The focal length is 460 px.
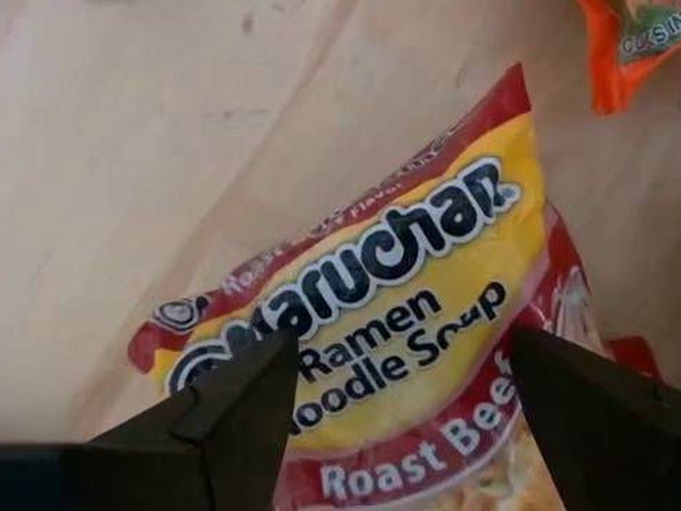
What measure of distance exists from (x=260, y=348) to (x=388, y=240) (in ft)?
0.12

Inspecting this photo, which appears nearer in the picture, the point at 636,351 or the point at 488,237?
the point at 488,237

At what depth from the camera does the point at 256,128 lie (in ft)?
0.48

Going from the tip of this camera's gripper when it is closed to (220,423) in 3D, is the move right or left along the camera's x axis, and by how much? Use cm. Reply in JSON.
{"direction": "left", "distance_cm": 3.1}

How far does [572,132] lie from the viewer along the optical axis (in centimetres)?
13.9

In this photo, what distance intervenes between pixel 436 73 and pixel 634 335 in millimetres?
103

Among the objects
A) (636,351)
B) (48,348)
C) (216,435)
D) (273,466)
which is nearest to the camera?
(216,435)

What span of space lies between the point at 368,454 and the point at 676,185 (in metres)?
0.12

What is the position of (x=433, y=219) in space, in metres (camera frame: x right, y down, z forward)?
(0.021, -0.008, 0.102)

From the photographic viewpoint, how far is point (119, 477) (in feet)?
0.14

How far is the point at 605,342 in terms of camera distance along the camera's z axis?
0.14m

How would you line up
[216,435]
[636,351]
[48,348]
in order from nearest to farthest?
[216,435]
[636,351]
[48,348]

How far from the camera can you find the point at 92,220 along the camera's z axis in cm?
15.4

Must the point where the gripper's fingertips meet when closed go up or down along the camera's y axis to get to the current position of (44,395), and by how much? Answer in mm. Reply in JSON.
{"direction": "down", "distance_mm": 28}

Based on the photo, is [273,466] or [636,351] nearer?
[273,466]

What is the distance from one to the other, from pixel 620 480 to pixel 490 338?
40mm

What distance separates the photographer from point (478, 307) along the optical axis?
0.10m

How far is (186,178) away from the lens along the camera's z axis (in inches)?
5.91

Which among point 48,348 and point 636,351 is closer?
point 636,351

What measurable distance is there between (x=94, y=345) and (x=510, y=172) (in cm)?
14.2

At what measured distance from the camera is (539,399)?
8.9 cm

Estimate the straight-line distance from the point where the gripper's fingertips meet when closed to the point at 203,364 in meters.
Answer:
0.05

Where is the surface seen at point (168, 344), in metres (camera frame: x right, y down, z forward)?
(-0.042, 0.022, 0.114)

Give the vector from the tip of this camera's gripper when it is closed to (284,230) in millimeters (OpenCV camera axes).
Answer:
(-32, -28, 40)

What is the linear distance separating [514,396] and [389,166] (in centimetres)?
7.6

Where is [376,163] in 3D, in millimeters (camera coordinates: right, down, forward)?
(12, -29, 144)

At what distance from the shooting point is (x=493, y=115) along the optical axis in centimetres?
10.6
